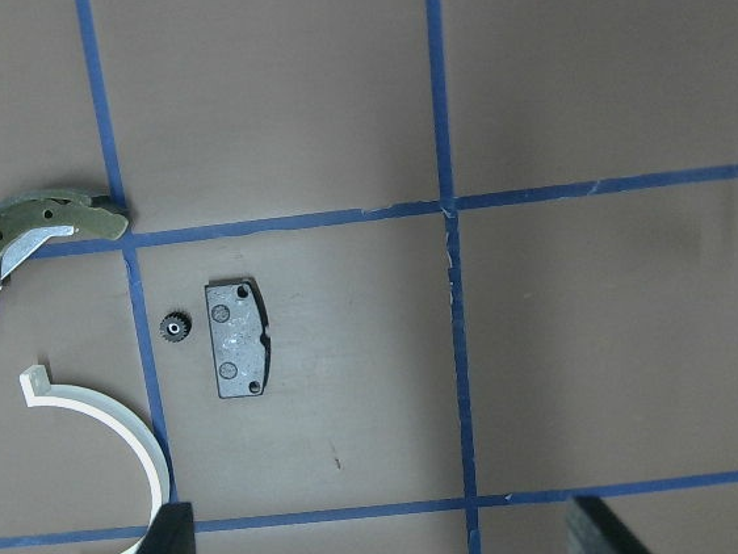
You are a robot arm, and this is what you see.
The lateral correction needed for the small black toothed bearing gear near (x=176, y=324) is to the left.
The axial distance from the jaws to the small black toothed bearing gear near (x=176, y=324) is 299mm.
